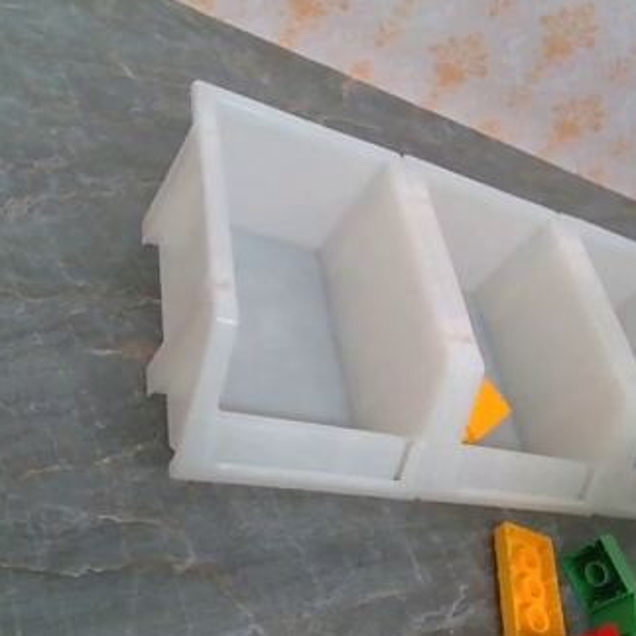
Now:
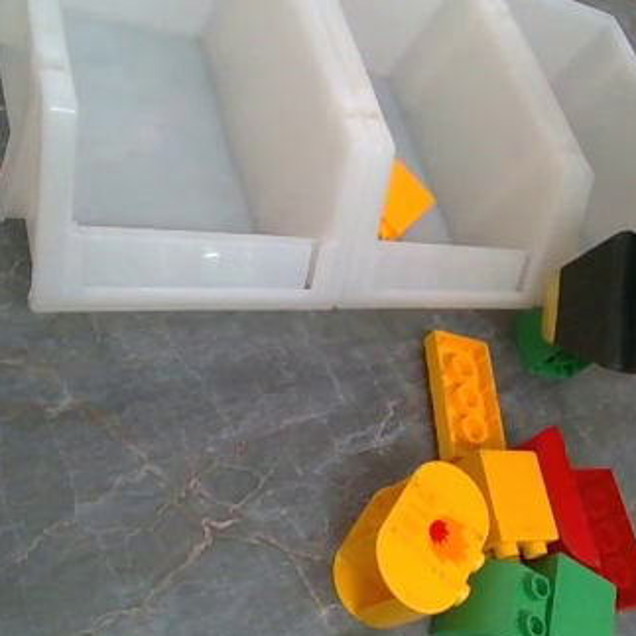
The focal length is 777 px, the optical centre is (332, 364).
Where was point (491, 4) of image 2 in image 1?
[570, 245]
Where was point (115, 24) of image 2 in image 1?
[251, 235]
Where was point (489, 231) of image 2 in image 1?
[556, 435]
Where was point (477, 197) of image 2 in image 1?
[547, 404]
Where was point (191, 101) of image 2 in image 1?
[308, 303]
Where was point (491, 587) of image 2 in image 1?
out of view
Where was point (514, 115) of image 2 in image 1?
[585, 337]
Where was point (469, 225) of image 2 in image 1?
[538, 427]
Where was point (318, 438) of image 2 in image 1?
[397, 613]
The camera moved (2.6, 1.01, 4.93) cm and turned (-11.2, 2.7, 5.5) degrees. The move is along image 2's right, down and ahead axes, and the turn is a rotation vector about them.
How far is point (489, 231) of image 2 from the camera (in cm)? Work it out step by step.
Same point in image 1: (556, 435)
Lens distortion: small
Corrected for the turn = (556, 435) rotated by (11.2, -2.7, -5.5) degrees = (516, 263)
Parallax in y = 263 - 231 = 32 px
Pixels from centre = 263 - 364 = -101 px
Depth = (focal length × move down - pixels from centre × move ahead) / parallax = (777 × 1.01 - (-101) × 4.93) / 32 = (784.77 - (-497.93)) / 32 = 1282.7 / 32 = 40.1 cm
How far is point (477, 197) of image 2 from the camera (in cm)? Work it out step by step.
Same point in image 1: (547, 404)
Lens distortion: small
Corrected for the turn = (547, 404) rotated by (11.2, -2.7, -5.5) degrees = (506, 233)
Parallax in y = 233 - 197 = 36 px
Pixels from centre = 233 - 364 = -131 px
Depth = (focal length × move down - pixels from centre × move ahead) / parallax = (777 × 1.01 - (-131) × 4.93) / 36 = (784.77 - (-645.83)) / 36 = 1430.6 / 36 = 39.7 cm
